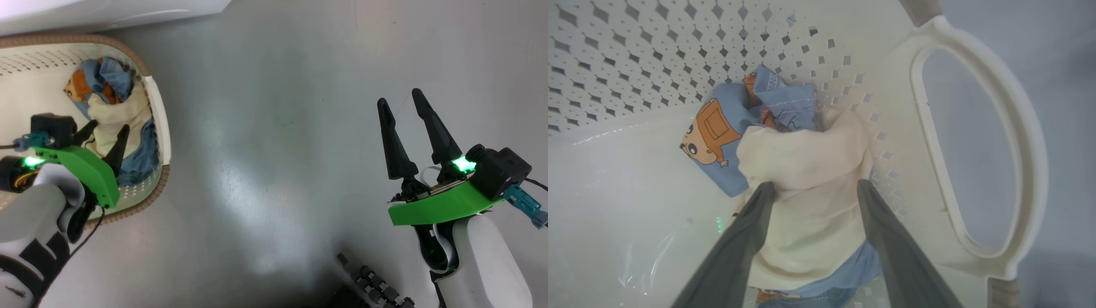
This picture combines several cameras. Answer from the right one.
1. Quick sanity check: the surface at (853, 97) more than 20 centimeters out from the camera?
no
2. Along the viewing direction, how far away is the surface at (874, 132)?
11.3 centimeters
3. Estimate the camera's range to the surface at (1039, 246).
32.3 centimeters
